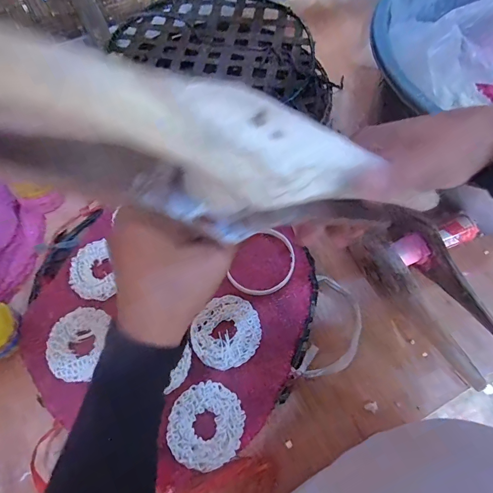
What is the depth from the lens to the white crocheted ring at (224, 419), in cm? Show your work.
Opposite edges: (207, 380), (206, 472)
Actual size parallel to the image plane ≈ 9.3 cm
Size in the image = sqrt((207 - 206)^2 + (472 - 380)^2) = 92 px
Focal length ≈ 350 px
Distance = focal length * actual size / size in the image = 350 * 9.3 / 92 = 35.4 cm
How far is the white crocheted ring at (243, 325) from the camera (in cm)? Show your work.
Opposite edges: (226, 295), (226, 370)
Actual size parallel to the image plane ≈ 8.7 cm
Size in the image = 370 - 295 = 75 px
Distance = focal length * actual size / size in the image = 350 * 8.7 / 75 = 40.6 cm
